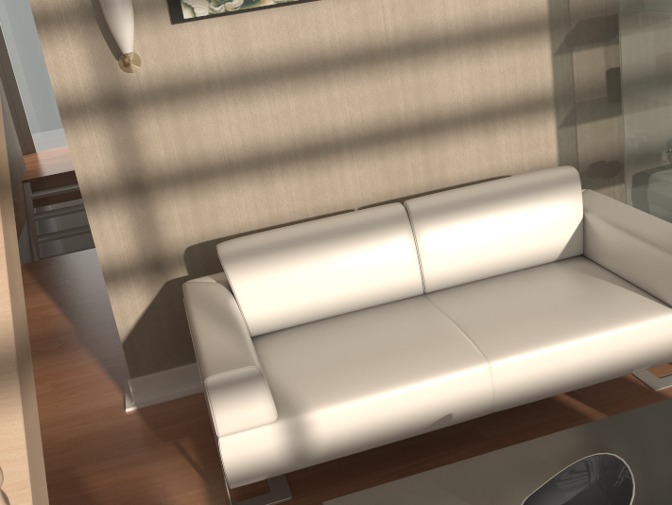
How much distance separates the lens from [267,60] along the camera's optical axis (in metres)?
3.32

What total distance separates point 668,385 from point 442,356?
0.95 metres

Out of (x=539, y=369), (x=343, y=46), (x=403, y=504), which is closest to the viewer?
(x=403, y=504)

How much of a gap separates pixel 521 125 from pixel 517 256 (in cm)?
70

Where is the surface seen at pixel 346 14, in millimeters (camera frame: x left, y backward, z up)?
(-42, -3339, 946)

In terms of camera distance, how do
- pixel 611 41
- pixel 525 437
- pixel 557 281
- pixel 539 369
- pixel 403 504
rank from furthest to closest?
pixel 611 41
pixel 557 281
pixel 525 437
pixel 539 369
pixel 403 504

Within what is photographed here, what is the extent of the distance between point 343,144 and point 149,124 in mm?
783

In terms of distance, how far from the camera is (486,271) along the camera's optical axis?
3.25 m

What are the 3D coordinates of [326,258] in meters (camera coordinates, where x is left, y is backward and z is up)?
(0.03, -3.11, -0.02)

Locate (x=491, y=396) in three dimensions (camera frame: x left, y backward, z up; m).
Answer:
(-0.51, -2.70, -0.47)

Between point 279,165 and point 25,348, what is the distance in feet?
6.55

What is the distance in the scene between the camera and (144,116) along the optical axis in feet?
10.7

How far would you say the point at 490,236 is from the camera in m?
3.23

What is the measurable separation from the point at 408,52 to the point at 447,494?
6.30 ft

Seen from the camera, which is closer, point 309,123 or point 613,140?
point 309,123

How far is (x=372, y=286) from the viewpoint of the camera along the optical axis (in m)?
3.16

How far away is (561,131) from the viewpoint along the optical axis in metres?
3.72

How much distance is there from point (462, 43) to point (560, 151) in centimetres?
69

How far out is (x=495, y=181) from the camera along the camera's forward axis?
3293 mm

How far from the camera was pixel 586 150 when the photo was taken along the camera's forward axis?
378cm

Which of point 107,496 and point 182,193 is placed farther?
point 182,193

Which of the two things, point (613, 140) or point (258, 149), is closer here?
point (258, 149)

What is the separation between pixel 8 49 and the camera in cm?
949
